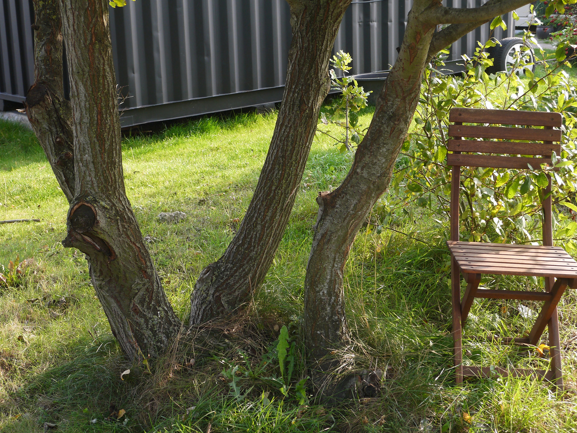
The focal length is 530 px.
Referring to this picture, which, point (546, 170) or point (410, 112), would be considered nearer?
point (410, 112)

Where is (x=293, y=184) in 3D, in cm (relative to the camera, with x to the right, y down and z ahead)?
(2, -17, 275)

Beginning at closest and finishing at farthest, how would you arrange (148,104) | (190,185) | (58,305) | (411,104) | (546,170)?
(411,104)
(546,170)
(58,305)
(190,185)
(148,104)

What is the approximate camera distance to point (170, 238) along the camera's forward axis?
14.1ft

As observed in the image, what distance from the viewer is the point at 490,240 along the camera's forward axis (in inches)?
137

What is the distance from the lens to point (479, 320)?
9.58 feet

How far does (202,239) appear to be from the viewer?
4.23 m

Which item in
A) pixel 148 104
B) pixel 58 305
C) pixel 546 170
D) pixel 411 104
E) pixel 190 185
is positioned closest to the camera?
pixel 411 104

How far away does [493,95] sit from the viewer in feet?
16.7

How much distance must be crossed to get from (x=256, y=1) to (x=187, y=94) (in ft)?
5.98

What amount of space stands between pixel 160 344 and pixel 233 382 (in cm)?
49

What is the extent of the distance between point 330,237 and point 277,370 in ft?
2.29

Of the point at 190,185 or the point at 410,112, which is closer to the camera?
the point at 410,112

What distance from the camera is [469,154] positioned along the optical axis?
294 centimetres

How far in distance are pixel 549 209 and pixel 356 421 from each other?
61.6 inches

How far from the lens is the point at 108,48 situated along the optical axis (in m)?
2.30

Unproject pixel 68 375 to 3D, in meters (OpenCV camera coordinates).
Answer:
(-1.12, 0.81, 2.70)

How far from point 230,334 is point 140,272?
1.84 feet

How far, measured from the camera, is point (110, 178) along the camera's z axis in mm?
2394

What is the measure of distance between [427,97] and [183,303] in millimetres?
1968

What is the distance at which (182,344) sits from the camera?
8.66 ft

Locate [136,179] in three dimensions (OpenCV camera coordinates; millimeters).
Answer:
(-1668, -406, 5779)

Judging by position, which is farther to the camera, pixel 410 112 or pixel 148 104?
pixel 148 104
